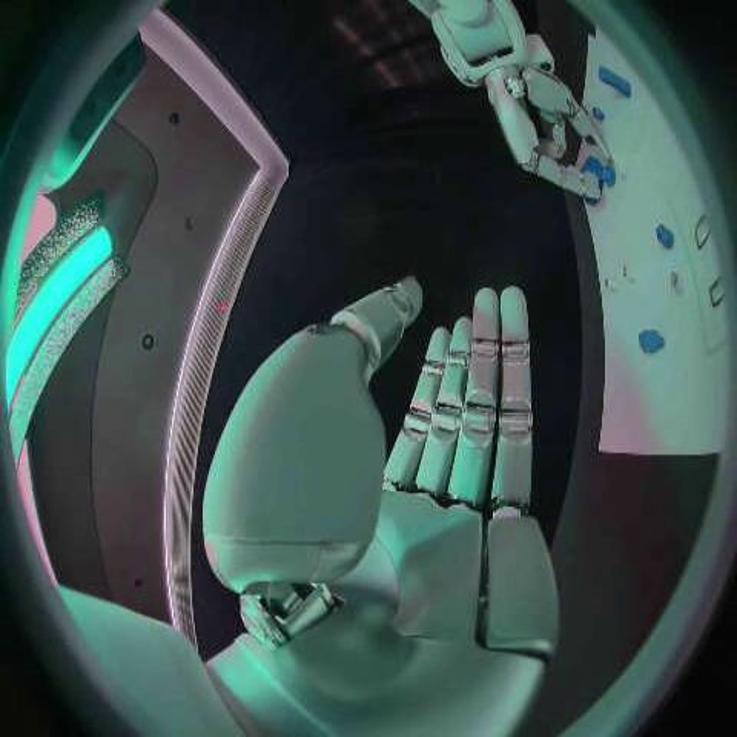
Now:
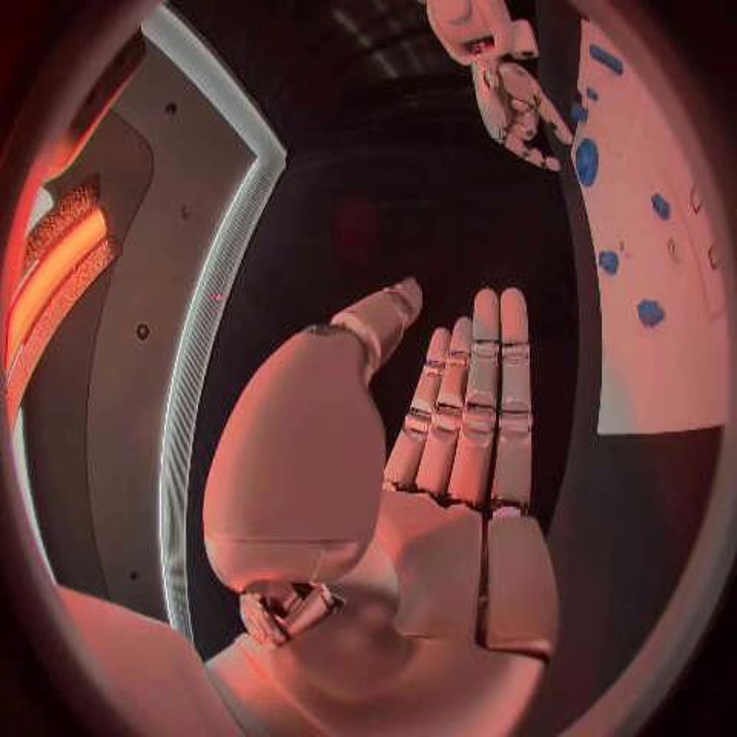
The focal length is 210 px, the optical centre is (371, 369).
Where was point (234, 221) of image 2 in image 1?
[237, 231]
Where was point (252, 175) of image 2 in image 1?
[255, 186]
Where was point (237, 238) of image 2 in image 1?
[240, 248]
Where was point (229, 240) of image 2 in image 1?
[233, 250]
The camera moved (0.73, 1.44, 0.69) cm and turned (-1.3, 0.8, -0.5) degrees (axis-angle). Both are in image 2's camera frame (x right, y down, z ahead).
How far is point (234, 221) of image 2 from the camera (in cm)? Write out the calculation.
Same point in image 1: (237, 231)
Lens distortion: too large to triangulate
Estimated depth ≈ 110.1 cm
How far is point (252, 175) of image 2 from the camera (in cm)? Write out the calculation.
Same point in image 1: (255, 186)
Lens distortion: too large to triangulate
Estimated depth ≈ 114.8 cm
